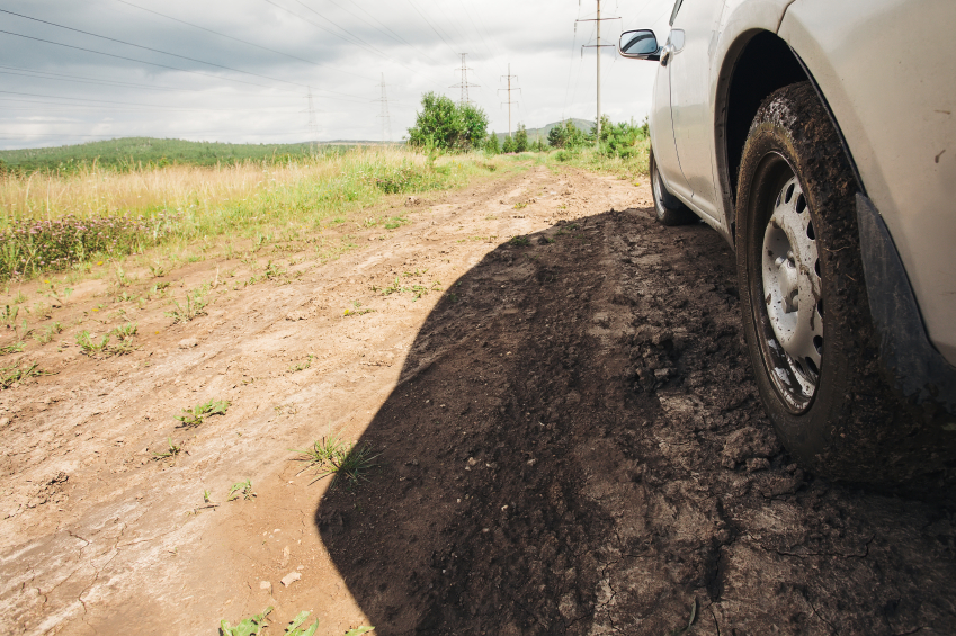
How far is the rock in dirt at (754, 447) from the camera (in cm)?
164.8
